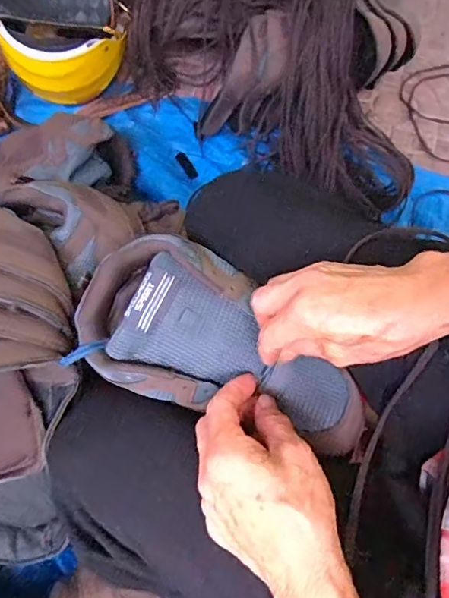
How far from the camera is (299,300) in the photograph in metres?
0.284

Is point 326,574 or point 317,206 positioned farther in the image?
point 317,206

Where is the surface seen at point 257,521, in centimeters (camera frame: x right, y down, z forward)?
(1.8, 11.7, 26.8)

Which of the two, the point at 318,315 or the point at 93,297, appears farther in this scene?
the point at 93,297

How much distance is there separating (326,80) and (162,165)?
302mm

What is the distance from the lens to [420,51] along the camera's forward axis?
0.902 metres

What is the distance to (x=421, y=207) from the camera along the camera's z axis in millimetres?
821

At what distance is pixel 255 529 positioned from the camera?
0.882 feet

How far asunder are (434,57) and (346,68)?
1.039 ft

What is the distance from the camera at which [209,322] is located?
1.138ft

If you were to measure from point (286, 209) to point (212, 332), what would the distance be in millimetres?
512

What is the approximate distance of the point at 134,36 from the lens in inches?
31.32

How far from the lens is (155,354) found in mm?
343

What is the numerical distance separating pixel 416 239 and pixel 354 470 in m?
0.543

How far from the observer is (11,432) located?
1.358 feet

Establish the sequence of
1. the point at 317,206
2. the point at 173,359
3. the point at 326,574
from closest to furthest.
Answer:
the point at 326,574 → the point at 173,359 → the point at 317,206

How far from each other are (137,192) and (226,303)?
19.04 inches

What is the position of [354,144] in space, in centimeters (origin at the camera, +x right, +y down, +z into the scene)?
(21.0, -24.9, 75.6)

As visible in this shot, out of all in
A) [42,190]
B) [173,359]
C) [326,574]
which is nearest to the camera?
[326,574]

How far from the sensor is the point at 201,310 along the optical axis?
345 millimetres

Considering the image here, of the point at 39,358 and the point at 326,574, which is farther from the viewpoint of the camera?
the point at 39,358

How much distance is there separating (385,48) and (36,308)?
0.652 metres

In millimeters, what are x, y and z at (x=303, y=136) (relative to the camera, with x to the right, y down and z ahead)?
(126, -258, 747)
